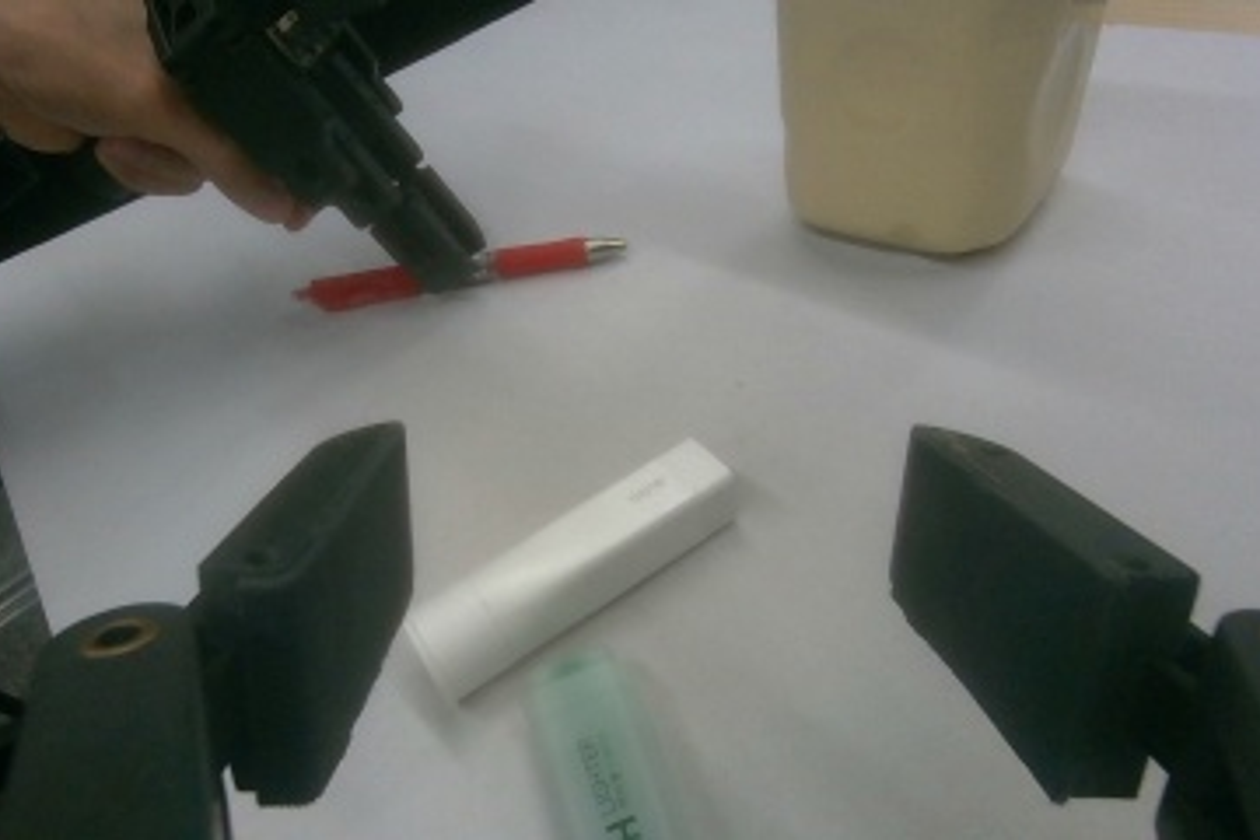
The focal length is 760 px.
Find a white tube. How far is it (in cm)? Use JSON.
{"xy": [652, 516], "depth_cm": 18.8}
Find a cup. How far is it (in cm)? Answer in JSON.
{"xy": [932, 85], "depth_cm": 22.3}
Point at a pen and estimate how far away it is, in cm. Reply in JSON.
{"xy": [369, 288], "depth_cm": 32.5}
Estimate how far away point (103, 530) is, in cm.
26.0
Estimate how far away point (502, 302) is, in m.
0.31
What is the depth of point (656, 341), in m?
0.27
